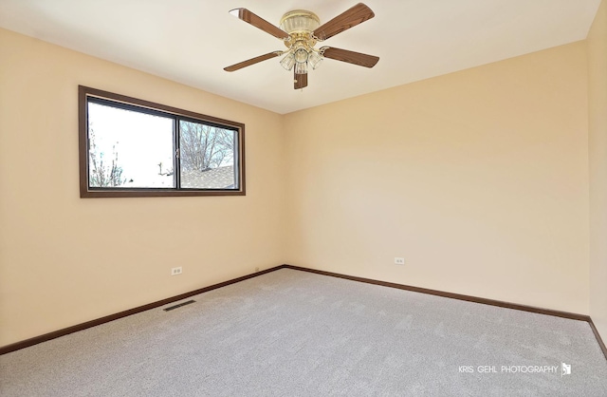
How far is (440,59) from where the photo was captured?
290 cm

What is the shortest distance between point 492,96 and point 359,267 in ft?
8.70

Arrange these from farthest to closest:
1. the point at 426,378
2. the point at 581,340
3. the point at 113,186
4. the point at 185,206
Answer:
the point at 185,206
the point at 113,186
the point at 581,340
the point at 426,378

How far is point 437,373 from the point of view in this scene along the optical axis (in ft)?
6.17

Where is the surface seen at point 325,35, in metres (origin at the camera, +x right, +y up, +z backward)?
(0.16, 1.19, -2.01)

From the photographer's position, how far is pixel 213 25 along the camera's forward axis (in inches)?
89.0

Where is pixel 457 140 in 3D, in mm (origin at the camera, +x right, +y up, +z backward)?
(1807, 684, -3217)

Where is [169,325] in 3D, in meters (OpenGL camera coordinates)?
(-1.30, -1.23, -2.66)

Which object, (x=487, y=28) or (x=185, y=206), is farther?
(x=185, y=206)

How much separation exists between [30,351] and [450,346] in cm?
339

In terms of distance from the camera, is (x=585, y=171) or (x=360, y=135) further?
(x=360, y=135)

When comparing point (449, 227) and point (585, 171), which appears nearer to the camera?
point (585, 171)

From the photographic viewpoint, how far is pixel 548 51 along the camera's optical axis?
2.71 m

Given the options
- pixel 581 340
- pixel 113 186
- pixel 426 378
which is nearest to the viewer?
pixel 426 378

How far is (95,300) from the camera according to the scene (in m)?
2.69

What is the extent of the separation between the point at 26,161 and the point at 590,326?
5.15 meters

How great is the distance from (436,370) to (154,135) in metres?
3.59

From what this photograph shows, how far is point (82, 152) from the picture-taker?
8.59ft

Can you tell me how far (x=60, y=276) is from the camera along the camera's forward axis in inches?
97.7

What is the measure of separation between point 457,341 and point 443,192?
168cm

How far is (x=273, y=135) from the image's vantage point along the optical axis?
4.74m

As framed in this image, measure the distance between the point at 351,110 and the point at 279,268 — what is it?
283cm

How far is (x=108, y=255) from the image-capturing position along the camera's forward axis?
278 centimetres
